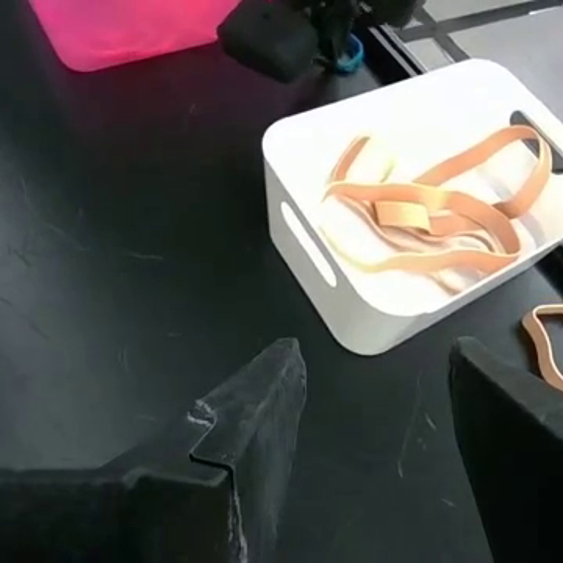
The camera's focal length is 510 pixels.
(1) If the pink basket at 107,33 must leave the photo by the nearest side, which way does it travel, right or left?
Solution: left
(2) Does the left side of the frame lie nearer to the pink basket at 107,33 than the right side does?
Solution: yes
